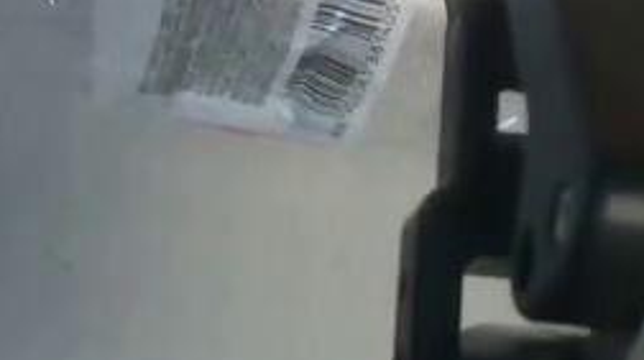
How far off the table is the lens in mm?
The camera is at 294 millimeters.
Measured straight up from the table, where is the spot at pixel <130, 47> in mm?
Its height is 61 millimeters.
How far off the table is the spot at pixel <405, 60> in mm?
It's 63 millimeters up.
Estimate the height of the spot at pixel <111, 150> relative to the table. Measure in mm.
Its height is 0 millimeters.
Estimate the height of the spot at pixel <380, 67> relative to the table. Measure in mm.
It's 64 millimeters up.
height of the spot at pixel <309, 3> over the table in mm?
Its height is 62 millimeters.
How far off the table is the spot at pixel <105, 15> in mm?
It's 61 millimeters up.
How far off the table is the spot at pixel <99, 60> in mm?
It's 60 millimeters up.
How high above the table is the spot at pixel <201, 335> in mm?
Its height is 0 millimeters.
